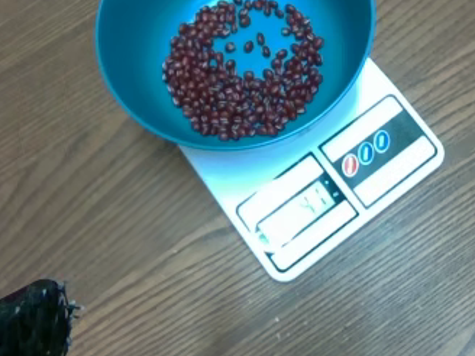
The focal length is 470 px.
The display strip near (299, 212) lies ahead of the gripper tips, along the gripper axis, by 203 millimeters.
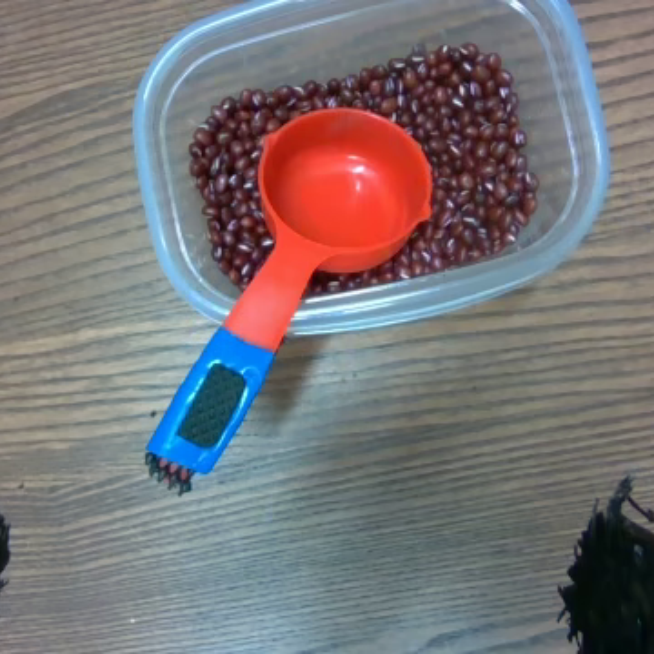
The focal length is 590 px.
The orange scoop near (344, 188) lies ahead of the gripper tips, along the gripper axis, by 174 millimeters.
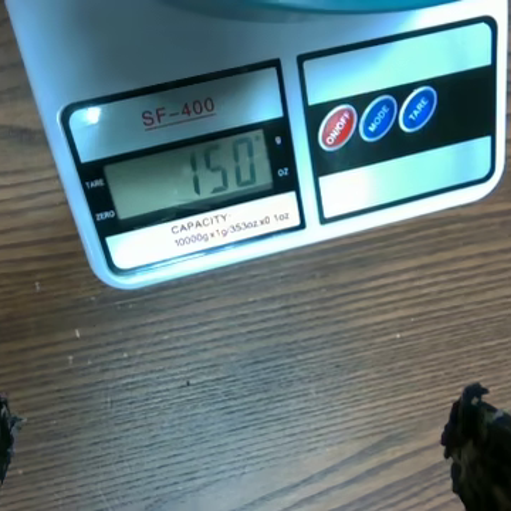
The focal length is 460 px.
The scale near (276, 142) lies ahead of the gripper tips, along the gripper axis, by 81 millimeters.
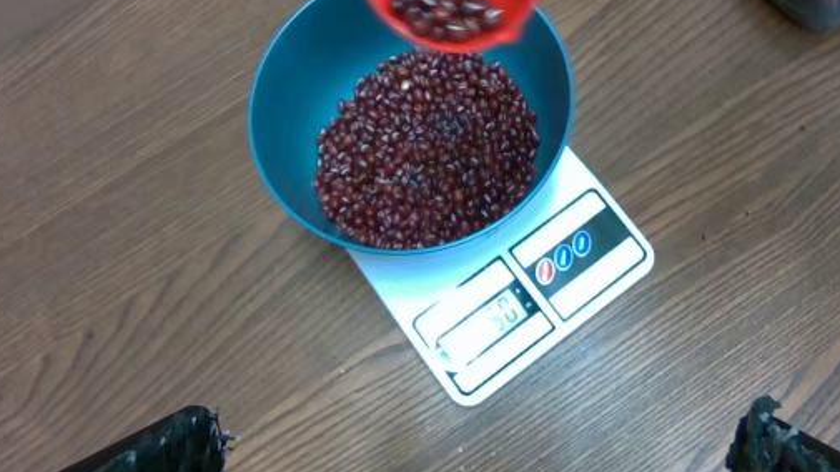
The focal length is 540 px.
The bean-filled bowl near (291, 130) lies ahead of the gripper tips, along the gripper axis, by 237 millimeters.
